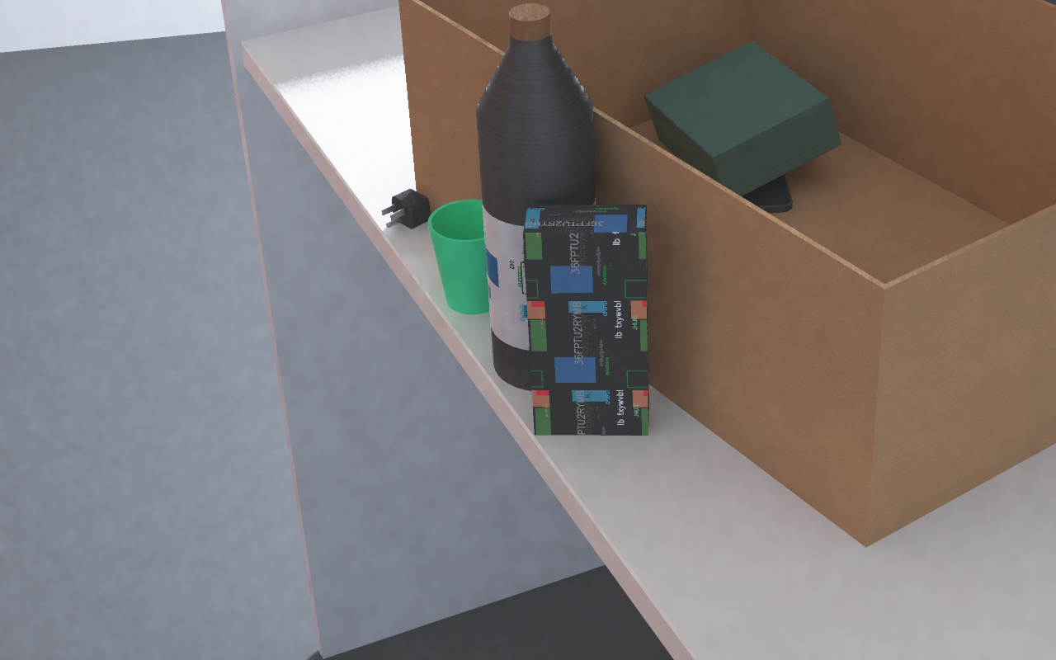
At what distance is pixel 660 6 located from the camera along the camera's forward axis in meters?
1.823

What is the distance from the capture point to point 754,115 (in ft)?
5.663

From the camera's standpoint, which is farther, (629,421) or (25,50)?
(25,50)

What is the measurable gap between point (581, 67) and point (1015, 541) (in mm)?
669

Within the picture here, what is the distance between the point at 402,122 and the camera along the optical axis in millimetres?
1910

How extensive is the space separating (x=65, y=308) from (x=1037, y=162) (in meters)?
2.132

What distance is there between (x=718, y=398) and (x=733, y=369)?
41 mm

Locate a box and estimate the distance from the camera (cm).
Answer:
(743, 119), 172.8 cm

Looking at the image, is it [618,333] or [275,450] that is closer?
[618,333]

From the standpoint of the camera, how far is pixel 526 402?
1514mm

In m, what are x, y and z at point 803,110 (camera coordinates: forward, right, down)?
(1.707, 0.247, -0.196)

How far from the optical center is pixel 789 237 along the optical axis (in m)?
1.295

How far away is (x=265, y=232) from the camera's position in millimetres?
2218

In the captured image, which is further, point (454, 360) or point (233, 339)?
point (233, 339)

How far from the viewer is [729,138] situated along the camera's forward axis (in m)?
1.710

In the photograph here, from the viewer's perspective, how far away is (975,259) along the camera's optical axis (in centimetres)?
127.2

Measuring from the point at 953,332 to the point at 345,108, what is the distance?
833 mm

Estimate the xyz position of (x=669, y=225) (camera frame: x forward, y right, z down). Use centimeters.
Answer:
(141.5, 10.5, -7.8)
